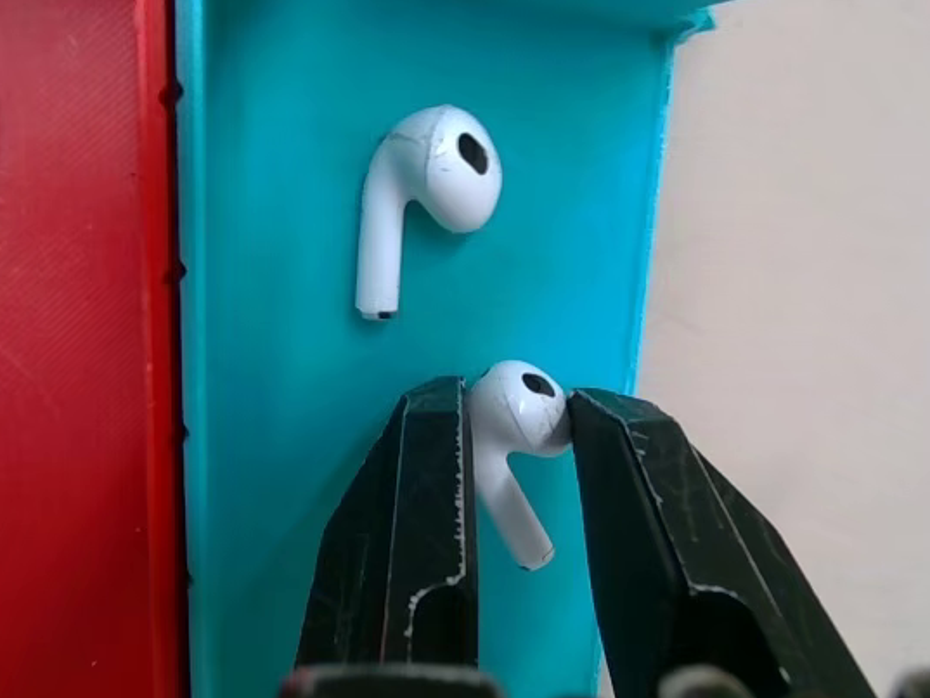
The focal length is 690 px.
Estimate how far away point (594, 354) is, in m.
0.119
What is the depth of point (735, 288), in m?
0.130
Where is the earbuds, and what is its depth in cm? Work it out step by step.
Pixel: (515, 525)
Opposite edges: (514, 361), (530, 570)
Apparent span = sqrt((530 - 514)^2 + (570 - 361)^2) = 210 px
Physical span: about 3.4 cm
Distance from the camera = focal length * physical span / apparent span = 690 * 3.4 / 210 = 11.2 cm
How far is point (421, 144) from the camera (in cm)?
8.9
